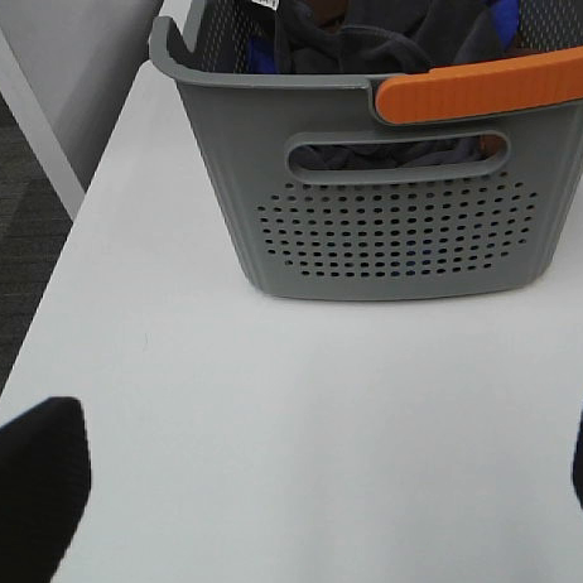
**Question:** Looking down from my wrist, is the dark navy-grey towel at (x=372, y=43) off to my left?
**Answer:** no

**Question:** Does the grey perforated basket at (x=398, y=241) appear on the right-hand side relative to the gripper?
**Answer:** yes

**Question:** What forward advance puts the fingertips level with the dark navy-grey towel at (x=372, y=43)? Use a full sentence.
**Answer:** Depth-wise, along the approach, the dark navy-grey towel at (x=372, y=43) lies in front of the fingers by 397 mm.

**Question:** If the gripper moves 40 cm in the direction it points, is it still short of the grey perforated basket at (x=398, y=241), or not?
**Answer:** no

